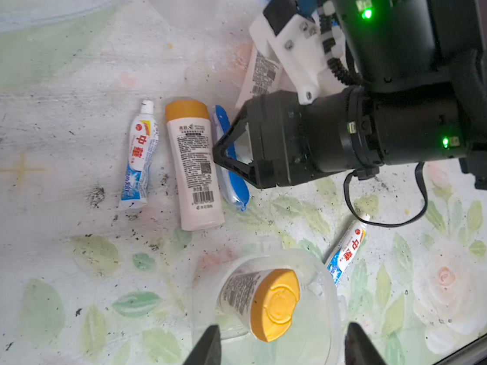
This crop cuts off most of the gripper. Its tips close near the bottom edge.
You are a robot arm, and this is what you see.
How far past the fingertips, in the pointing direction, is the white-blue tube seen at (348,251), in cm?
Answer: 19.2 cm
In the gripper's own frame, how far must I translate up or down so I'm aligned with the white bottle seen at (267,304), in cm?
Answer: 5.5 cm down
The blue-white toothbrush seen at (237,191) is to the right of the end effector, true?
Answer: nope
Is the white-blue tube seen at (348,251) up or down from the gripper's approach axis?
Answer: down
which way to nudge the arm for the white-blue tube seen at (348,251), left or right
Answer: right
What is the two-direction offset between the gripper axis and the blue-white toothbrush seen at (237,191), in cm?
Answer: 4.9 cm to the left, 5.7 cm down
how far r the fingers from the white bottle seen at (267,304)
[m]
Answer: 0.083 m
